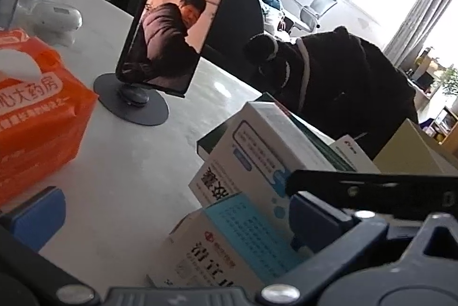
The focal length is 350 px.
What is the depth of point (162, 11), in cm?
28.8
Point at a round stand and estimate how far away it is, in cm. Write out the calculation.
Position in the image: (134, 104)
Opposite edges: (93, 86), (167, 117)
Span in pixels = sqrt((167 - 93)^2 + (117 - 86)^2) = 80 px
Actual span: about 8.3 cm
Distance = focal length * actual span / span in pixels = 350 * 8.3 / 80 = 36.3 cm
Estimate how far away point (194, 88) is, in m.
0.459
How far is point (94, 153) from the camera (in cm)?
27.3
